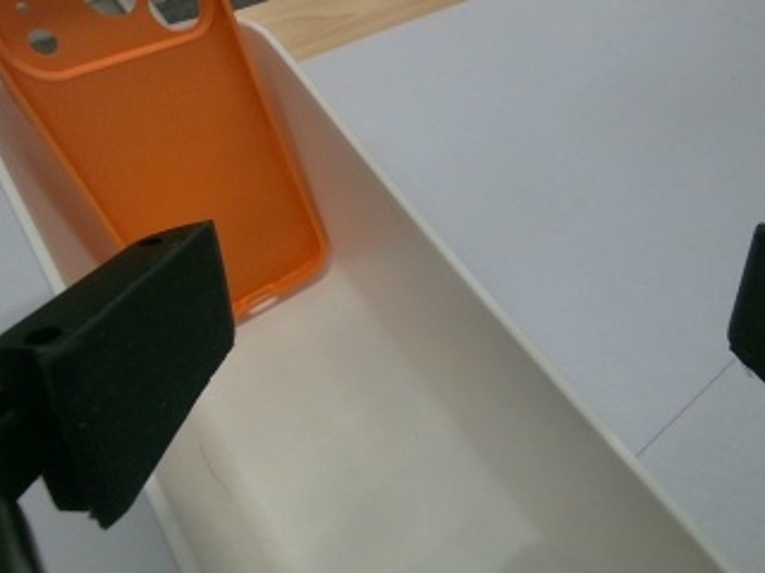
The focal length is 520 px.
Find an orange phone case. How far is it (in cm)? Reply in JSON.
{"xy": [182, 156], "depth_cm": 19.8}
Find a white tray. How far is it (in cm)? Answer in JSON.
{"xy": [515, 395], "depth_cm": 15.9}
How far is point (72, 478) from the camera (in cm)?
5.9
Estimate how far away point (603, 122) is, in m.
0.332
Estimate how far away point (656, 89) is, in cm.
35.6
